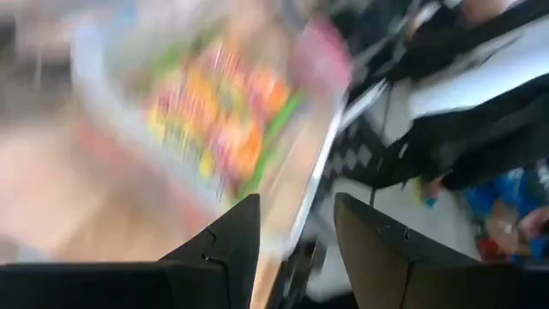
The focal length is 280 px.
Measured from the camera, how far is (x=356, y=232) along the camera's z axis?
3.32 inches

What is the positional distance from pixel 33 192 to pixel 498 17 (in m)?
0.712

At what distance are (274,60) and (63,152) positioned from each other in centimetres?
24.9

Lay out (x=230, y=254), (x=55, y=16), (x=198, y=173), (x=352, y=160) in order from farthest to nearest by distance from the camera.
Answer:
1. (x=352, y=160)
2. (x=55, y=16)
3. (x=198, y=173)
4. (x=230, y=254)

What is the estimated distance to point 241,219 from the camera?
8.0 centimetres

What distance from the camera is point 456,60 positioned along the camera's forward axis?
55.4cm

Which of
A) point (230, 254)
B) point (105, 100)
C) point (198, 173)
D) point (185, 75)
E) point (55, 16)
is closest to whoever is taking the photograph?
point (230, 254)

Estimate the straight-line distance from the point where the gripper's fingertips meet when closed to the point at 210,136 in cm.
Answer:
14.5

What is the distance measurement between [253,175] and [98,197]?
0.147 metres

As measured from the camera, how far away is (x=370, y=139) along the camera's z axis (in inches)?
29.32

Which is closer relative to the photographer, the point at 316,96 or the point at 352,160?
the point at 316,96

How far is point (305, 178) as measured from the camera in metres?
0.260

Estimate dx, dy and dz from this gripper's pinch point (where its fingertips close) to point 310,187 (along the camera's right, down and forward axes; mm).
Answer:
(21, 8, 142)

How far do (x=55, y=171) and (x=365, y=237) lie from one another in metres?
0.272

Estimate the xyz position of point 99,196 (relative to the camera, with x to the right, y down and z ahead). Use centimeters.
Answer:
(-16.6, 3.8, 26.0)

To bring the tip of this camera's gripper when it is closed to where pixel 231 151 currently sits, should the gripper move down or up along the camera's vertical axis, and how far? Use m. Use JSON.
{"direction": "up", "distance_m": 0.024}

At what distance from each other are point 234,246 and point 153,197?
0.208 meters

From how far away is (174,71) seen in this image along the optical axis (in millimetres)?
240

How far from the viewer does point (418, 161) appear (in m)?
0.720

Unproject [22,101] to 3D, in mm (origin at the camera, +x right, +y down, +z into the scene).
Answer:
(-219, -48, 237)

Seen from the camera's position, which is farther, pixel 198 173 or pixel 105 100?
pixel 198 173

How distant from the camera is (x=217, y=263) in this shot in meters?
0.056

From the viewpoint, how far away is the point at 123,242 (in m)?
0.264

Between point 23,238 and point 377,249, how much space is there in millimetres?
266

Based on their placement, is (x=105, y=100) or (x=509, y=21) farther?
(x=509, y=21)

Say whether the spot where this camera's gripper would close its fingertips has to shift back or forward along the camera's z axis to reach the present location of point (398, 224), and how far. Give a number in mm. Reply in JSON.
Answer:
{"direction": "back", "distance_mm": 32}

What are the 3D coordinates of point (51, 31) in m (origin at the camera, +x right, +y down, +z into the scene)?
(-0.221, -0.123, 0.269)
